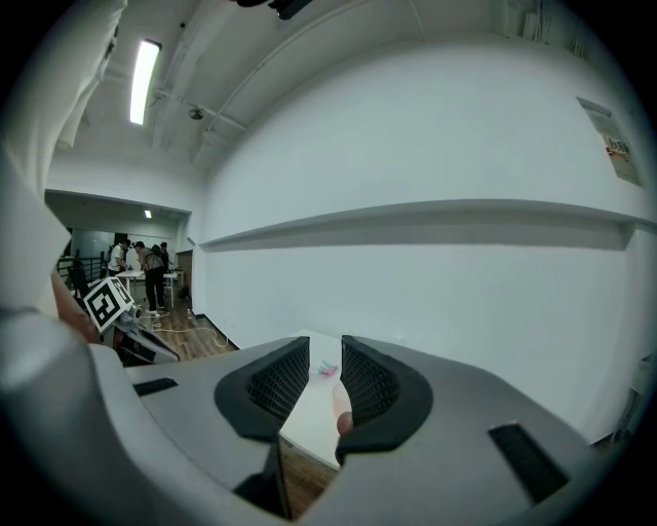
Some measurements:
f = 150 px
Estimate the camera's range to point (260, 338). I need it in m. Tell me briefly.
=> Looking through the camera, point (260, 338) is about 1.442 metres away.
whether point (295, 145) is farther from the viewer than point (219, 369)
=> yes
For this image, determine the depth of point (394, 140). I need it in m. Tell me briefly.
=> From the viewpoint of this photo, point (394, 140) is 0.638 metres away.
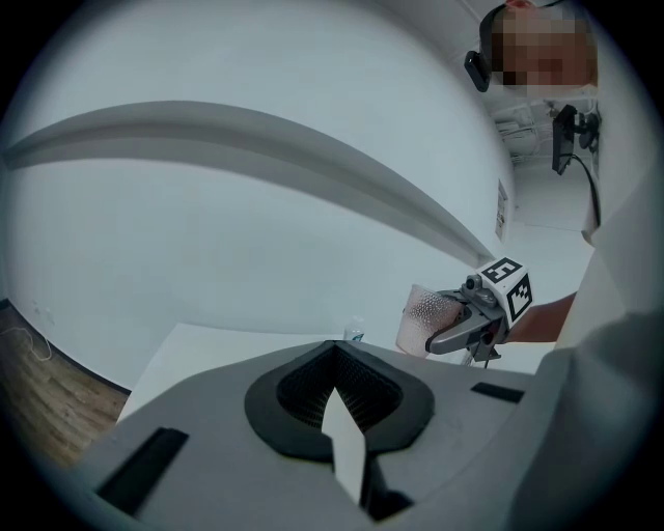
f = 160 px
Estimate the camera's range to point (365, 374). I need it in m. Tell me briefly.
=> Looking through the camera, point (365, 374) is about 0.075 metres away.
whether point (384, 370) is farther from the viewer than point (337, 185)
=> no
For this image, determine the depth of point (408, 205). I need it in m. Tell me briefly.
=> From the viewpoint of this photo, point (408, 205) is 0.759 metres away.
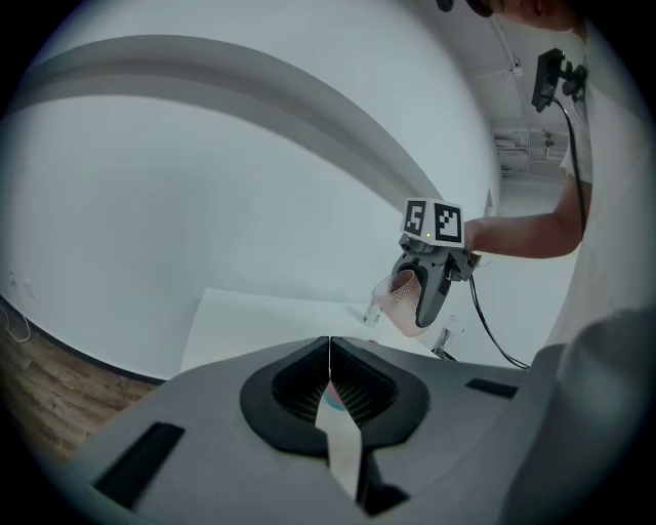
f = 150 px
Estimate the camera's range to point (354, 277). I need it in m. Tell me briefly.
=> Looking through the camera, point (354, 277) is about 0.782 metres away.
whether point (416, 323) is farther from the viewer than point (423, 349)
=> no
For this image, determine the depth of point (415, 183). I need it in m. Tell me briefly.
=> From the viewpoint of this photo, point (415, 183) is 0.710 metres away.
